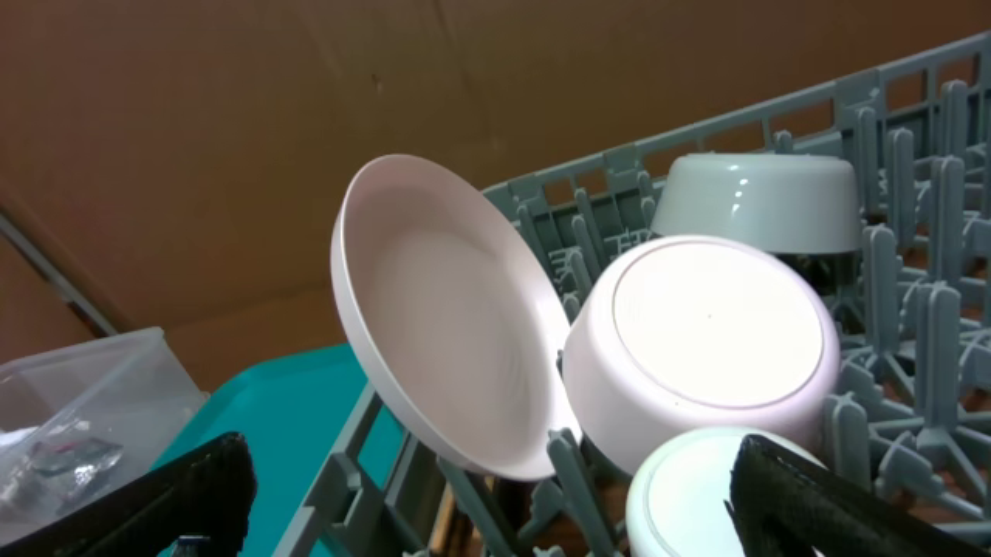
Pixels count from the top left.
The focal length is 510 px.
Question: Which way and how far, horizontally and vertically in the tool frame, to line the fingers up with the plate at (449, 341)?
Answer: 0.9 inches left and 2.6 inches down

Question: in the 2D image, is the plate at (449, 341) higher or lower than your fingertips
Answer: higher

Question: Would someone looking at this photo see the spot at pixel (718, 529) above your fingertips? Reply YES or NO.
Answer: NO

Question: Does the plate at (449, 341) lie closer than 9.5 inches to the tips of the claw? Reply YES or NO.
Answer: YES

